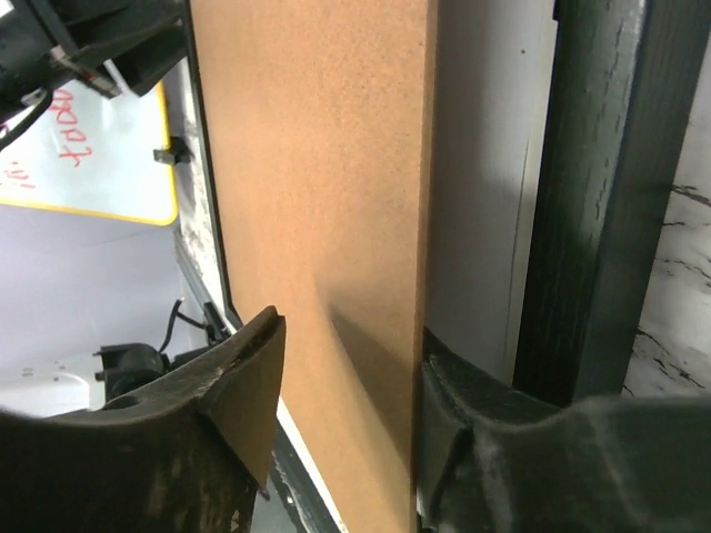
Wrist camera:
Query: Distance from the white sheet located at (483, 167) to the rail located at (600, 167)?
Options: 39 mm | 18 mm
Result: 39 mm
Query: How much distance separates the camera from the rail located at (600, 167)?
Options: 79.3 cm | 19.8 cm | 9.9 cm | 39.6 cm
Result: 9.9 cm
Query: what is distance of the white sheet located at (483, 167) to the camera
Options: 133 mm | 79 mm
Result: 133 mm
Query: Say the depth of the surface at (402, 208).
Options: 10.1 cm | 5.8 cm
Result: 10.1 cm
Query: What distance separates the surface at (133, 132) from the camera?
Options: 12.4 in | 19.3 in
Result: 19.3 in
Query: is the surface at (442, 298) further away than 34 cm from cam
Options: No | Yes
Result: No
